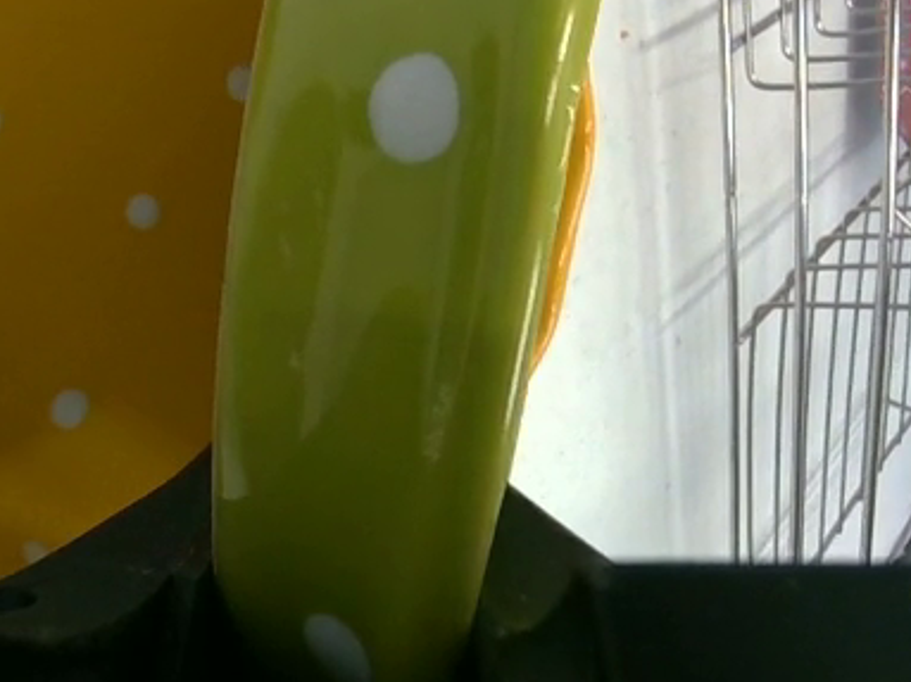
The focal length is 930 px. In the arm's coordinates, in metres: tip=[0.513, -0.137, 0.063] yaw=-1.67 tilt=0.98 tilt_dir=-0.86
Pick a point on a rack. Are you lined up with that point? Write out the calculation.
Rack: pixel (864, 267)
Going straight down, the gripper lands at: (191, 371)
Error right in the image: about 0.431 m
Error up in the image: about -0.039 m (measured in the arm's xy plane; from this camera angle, the point appears above the landing spot)
Image right, in the arm's axes = (cos(yaw), sin(yaw)) = (cos(-1.67), sin(-1.67)) = (-0.099, -0.995)
Image up, in the arm's axes = (-sin(yaw), cos(yaw)) = (0.995, -0.099)
Move = error right * image right + error up * image up = 0.431 * (-0.099, -0.995) + (-0.039) * (0.995, -0.099) = (-0.081, -0.425) m
Target = tip + move = (0.513, -0.137) + (-0.081, -0.425) = (0.432, -0.562) m
Distance to move = sqrt((-0.081)^2 + (-0.425)^2) = 0.433 m
Lined up (within 0.02 m)? 0.433 >= 0.02, so no
